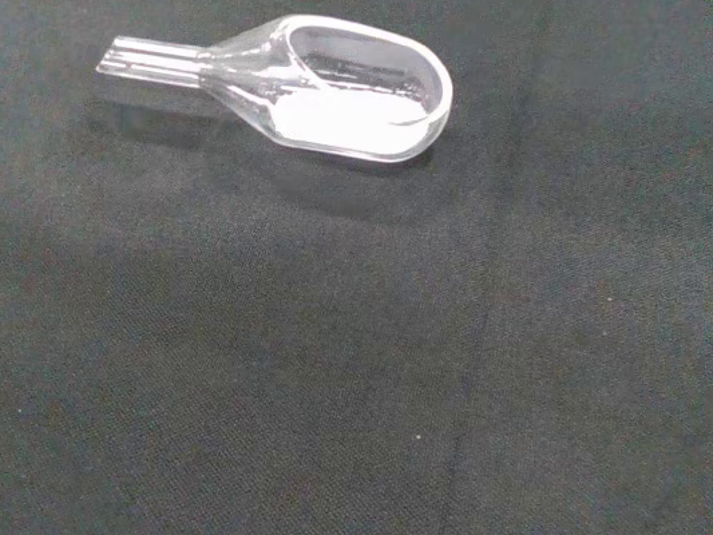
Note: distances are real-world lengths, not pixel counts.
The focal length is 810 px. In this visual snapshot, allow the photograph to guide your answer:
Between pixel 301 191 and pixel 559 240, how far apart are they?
0.232ft

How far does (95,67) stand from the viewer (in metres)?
0.264

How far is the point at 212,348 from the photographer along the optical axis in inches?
7.82

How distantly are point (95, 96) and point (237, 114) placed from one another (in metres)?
0.050

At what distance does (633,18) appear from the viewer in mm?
257

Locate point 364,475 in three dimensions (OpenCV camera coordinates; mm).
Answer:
(2, 45, 176)

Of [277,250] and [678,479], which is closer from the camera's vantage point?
[678,479]

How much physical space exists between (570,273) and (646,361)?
0.029 m

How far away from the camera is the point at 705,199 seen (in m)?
0.213

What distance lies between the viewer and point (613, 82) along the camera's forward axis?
0.241m

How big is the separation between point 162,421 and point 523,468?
82 millimetres

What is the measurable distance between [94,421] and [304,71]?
0.104 m

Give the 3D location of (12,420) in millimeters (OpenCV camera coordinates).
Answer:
(-80, 36, 192)

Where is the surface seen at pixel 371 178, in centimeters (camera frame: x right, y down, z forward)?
(0.4, -2.5, 22.7)

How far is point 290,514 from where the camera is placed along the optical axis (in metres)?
0.173

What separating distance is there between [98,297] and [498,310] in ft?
0.332

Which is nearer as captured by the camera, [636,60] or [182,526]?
[182,526]

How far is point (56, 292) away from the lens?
213 millimetres

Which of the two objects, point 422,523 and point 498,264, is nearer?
point 422,523

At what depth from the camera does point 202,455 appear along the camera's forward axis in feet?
0.599

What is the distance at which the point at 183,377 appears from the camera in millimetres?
195
